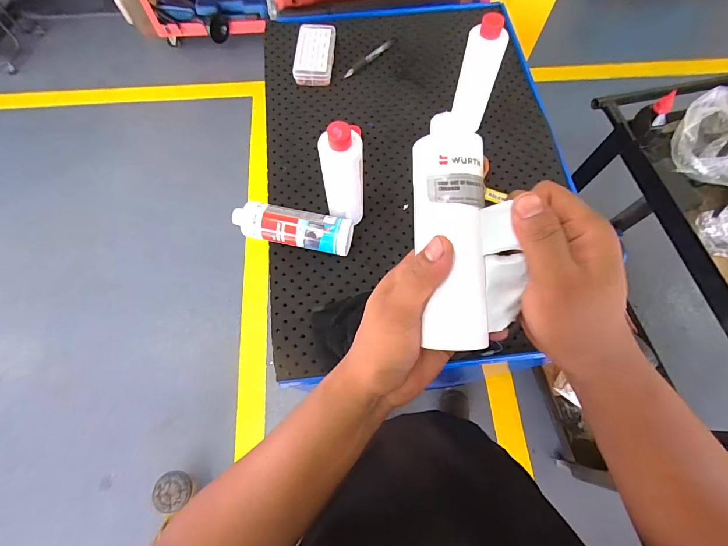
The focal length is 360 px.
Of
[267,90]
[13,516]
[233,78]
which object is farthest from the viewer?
[233,78]

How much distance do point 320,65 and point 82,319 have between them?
1.554 meters

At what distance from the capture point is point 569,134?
1.278 m

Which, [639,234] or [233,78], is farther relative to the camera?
[233,78]

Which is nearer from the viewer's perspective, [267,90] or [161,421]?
[267,90]

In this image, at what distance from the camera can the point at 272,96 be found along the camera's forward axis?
618 mm

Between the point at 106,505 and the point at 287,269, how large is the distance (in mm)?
1363

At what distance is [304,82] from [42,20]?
237.5cm

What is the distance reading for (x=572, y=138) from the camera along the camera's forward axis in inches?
50.14

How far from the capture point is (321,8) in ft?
2.435

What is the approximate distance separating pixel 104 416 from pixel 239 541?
1.465 meters

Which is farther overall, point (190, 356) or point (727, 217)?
point (190, 356)

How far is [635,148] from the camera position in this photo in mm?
728

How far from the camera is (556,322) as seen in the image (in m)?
0.223

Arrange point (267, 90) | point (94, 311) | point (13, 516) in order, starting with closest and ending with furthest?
1. point (267, 90)
2. point (13, 516)
3. point (94, 311)

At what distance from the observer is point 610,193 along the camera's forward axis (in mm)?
1244

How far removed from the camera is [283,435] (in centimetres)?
27.3

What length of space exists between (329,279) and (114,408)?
4.405 feet

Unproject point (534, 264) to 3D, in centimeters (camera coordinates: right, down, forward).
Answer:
(10.7, -0.5, 22.2)

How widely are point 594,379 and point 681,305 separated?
1.432m

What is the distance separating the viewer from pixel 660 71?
1.059 metres

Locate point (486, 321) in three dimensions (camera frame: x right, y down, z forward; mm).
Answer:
(84, 33, 243)

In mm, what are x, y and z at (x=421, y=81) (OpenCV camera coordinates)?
(102, -340, 631)
